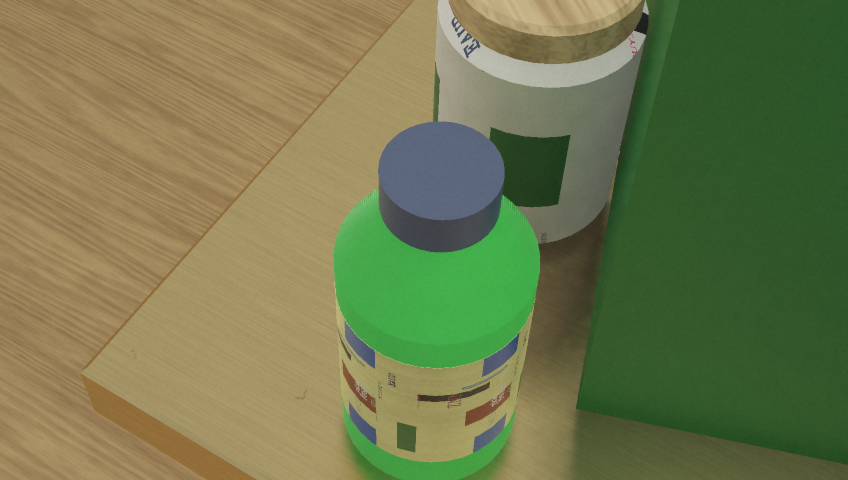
Input: is the bottle located at (434, 306) more distant from the lens than the spot at (554, 111)
Reply YES or NO.
Output: NO
Input: Estimate the camera's range to the spot at (177, 101). In cm, please. Reply in plain English.
Output: The distance from the camera to the spot at (177, 101) is 167.6 cm.
Input: Give me the range from the camera to the spot at (477, 117). In cm, please. Reply in plain English.
Output: The camera sees the spot at (477, 117) at a depth of 38.1 cm.
Input: Determine whether the spot at (494, 173) or the spot at (516, 13) is closer to the camera. Reply in plain English.
Output: Comparing the spot at (494, 173) and the spot at (516, 13), the smaller distance from the camera belongs to the spot at (494, 173).
Input: what depth is the spot at (236, 79) at
In cm, please. Reply in plain English.
Output: The camera depth at the spot at (236, 79) is 170.1 cm.
Input: How far into the scene is the spot at (367, 324), counting from the camera? In cm, please. Reply in plain English.
Output: The range from the camera to the spot at (367, 324) is 31.8 cm.
